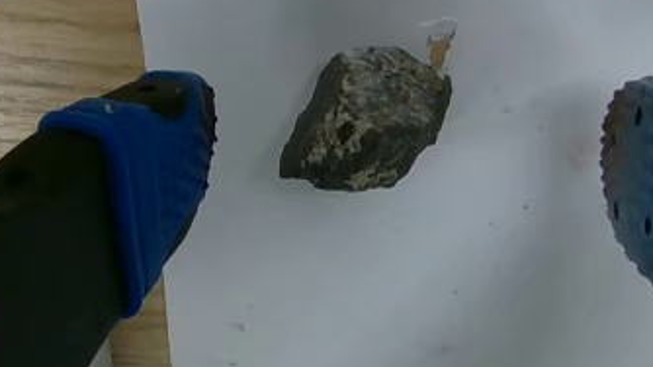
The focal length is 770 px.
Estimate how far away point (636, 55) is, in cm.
12.7
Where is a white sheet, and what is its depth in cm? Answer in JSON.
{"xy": [436, 364], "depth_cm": 15.3}
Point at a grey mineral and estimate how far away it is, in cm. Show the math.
Pixel: (376, 112)
Endpoints: (312, 98), (419, 151)
Apparent size = sqrt((419 - 312)^2 + (151 - 98)^2) = 119 px
Physical size: about 1.8 cm
Distance = focal length * physical size / apparent size = 770 * 1.8 / 119 = 11.6 cm
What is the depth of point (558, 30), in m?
0.126
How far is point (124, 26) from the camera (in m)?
0.134
